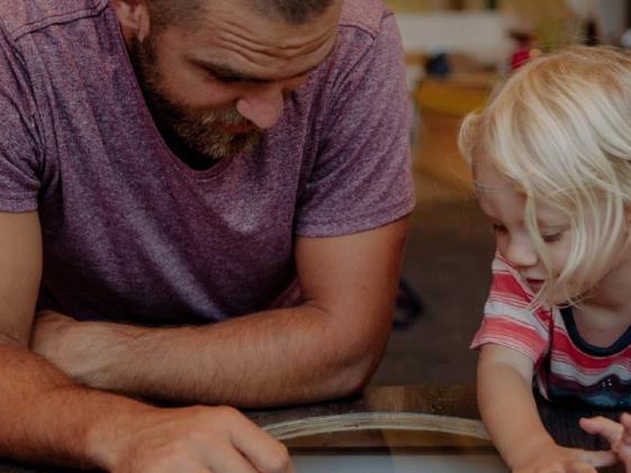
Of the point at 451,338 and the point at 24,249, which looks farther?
the point at 451,338

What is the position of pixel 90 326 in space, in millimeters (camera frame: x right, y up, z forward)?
(-245, -98, 1190)

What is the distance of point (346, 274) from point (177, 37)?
0.32 metres

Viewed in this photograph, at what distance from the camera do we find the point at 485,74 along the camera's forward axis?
17.5 feet

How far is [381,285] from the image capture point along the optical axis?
122 cm

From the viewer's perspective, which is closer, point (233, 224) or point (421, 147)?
point (233, 224)

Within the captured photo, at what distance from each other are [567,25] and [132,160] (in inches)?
178

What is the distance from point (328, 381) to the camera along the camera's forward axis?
1128mm

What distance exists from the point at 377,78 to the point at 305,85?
85 millimetres

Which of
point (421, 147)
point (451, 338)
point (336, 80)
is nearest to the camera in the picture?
point (336, 80)

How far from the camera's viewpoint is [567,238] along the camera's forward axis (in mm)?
985

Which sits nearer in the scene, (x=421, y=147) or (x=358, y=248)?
(x=358, y=248)

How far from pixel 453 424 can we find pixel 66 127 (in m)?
0.51

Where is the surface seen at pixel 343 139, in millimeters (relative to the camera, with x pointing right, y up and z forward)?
(32, 109, 1218)

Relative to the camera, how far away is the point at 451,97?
15.3 feet

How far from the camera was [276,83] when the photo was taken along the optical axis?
107 centimetres

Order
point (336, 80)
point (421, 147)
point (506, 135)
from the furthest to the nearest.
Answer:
point (421, 147) > point (336, 80) > point (506, 135)

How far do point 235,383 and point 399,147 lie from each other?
13.2 inches

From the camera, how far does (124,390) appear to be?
1149 millimetres

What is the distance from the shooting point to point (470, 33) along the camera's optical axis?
791 cm

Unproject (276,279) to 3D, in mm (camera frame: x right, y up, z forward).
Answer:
(-48, -53, 1339)

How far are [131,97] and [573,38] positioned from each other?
58 centimetres

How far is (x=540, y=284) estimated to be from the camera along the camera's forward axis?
107 cm
